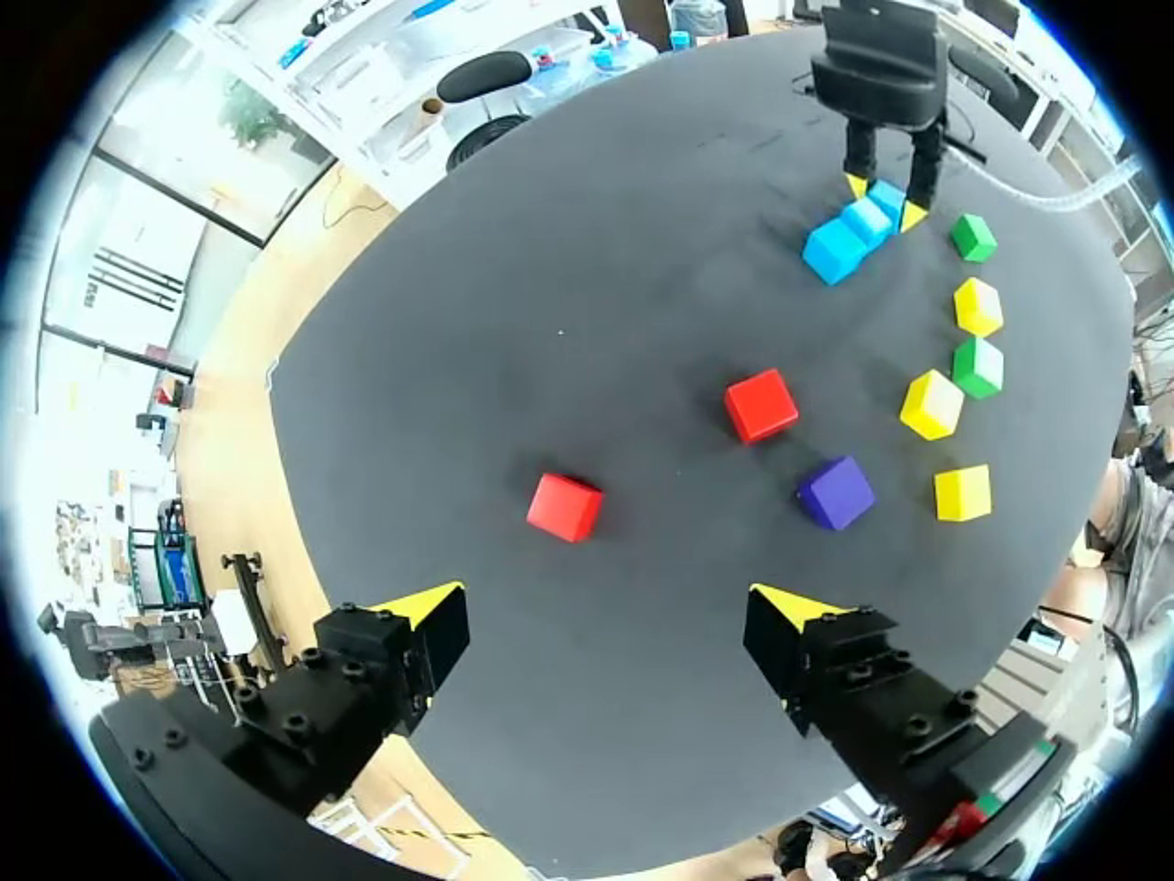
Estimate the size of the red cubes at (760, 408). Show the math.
Physical span: about 3.3 cm
Edge pixels: (747, 379), (774, 436)
Apparent span = sqrt((774 - 747)^2 + (436 - 379)^2) = 63 px
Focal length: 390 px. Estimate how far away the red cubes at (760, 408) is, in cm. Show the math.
Distance = focal length * physical span / apparent span = 390 * 3.3 / 63 = 20.4 cm
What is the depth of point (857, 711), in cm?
4.4
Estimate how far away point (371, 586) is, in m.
0.270
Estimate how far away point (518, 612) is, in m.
0.238
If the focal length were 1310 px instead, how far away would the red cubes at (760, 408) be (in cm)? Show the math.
Distance = focal length * physical span / apparent span = 1310 * 3.3 / 63 = 68.6 cm
